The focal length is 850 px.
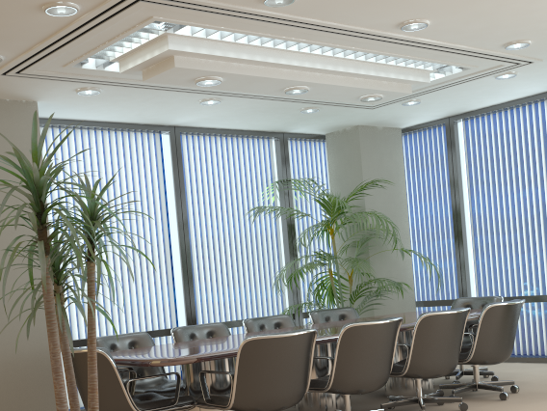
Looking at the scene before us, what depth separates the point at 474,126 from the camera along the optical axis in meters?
10.6

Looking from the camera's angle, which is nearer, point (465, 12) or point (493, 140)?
point (465, 12)

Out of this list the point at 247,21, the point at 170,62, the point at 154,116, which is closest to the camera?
the point at 247,21

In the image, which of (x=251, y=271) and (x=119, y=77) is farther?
(x=251, y=271)

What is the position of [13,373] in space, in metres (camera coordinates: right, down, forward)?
(-2.32, 1.50, 7.49)

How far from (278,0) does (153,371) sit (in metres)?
3.45

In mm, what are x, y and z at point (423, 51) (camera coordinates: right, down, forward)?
(1266, -1285, 7377)

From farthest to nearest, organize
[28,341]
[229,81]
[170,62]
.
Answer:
1. [28,341]
2. [229,81]
3. [170,62]

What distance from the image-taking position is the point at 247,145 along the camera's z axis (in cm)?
1060

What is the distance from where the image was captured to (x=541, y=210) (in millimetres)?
9801

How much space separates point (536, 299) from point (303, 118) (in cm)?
340

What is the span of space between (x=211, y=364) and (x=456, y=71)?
3.82 metres

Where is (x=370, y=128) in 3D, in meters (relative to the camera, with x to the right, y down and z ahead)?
(1.22, -0.95, 10.85)

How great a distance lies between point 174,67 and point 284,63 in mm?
993

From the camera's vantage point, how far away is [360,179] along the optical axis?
35.1ft

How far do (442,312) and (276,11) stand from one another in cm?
260

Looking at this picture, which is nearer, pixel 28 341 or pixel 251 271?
pixel 28 341

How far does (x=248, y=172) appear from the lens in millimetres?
10504

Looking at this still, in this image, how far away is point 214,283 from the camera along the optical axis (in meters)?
9.95

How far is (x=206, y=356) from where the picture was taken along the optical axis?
19.1 ft

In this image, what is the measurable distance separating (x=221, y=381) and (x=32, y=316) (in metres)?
2.86

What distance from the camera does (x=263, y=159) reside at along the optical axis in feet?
35.0

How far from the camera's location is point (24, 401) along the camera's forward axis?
7.51 meters
